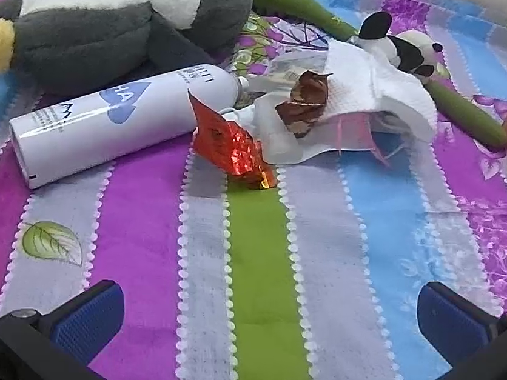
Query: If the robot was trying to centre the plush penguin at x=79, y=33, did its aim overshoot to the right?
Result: yes
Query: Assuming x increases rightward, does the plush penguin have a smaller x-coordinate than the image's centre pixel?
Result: yes
